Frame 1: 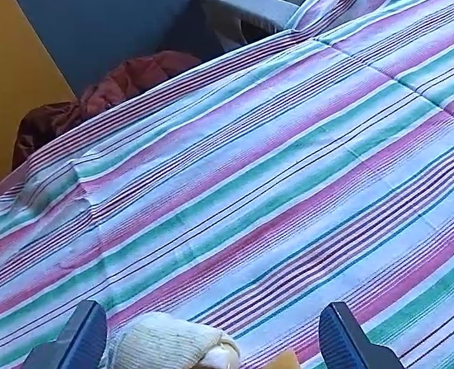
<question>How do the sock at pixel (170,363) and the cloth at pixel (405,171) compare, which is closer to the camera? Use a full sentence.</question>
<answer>Checking the sock at pixel (170,363) against the cloth at pixel (405,171), the one with less depth is the sock.</answer>
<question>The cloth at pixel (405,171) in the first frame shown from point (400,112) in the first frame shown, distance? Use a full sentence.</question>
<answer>The distance from the cloth at pixel (405,171) in the first frame shown to point (400,112) in the first frame shown is 7.5 centimetres.</answer>
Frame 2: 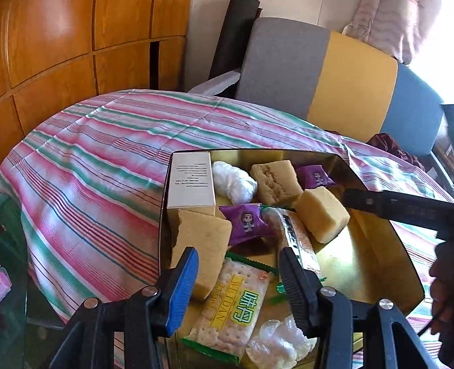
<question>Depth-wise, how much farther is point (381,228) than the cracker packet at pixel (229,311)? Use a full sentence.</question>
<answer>From the camera, point (381,228) is more distant than the cracker packet at pixel (229,311) by 6.3 centimetres.</answer>
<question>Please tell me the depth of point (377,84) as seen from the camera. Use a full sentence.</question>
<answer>Seen from the camera, point (377,84) lies at a depth of 71.2 centimetres.</answer>
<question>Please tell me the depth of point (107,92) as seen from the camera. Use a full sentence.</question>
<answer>In this image, the depth of point (107,92) is roughly 78.1 centimetres.</answer>
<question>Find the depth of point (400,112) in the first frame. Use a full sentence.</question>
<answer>The estimated depth of point (400,112) in the first frame from the camera is 33.0 centimetres.</answer>
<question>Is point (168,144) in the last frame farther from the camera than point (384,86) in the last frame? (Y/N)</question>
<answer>N</answer>
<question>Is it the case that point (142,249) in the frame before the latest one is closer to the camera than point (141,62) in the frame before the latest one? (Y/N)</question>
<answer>Y</answer>
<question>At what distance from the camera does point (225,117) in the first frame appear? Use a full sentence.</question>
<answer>Point (225,117) in the first frame appears at a camera distance of 41.8 centimetres.</answer>
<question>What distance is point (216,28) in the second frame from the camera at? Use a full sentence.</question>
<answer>The distance between the lens and point (216,28) in the second frame is 106.8 centimetres.</answer>
